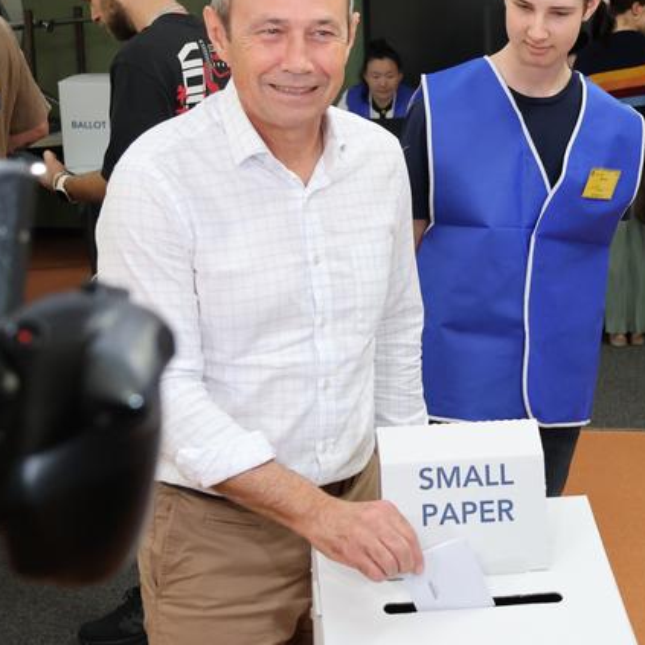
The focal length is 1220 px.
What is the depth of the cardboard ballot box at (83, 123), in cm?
479.7
